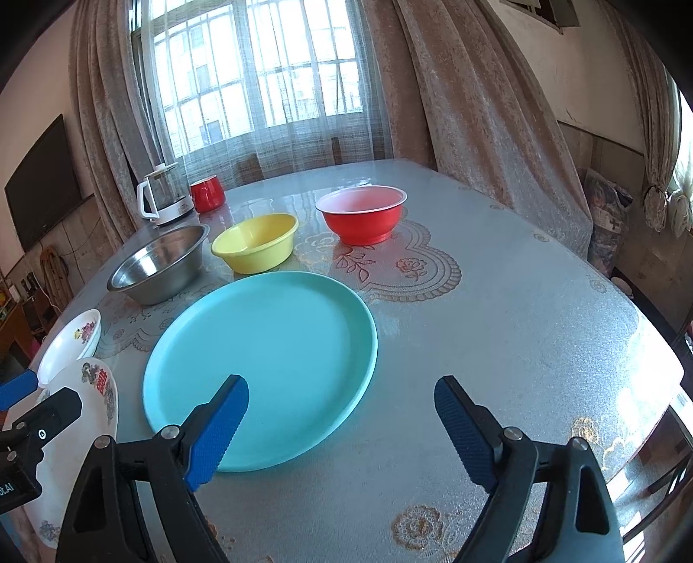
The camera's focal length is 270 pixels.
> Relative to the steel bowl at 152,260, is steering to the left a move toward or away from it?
toward
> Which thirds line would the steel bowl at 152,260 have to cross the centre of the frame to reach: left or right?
right
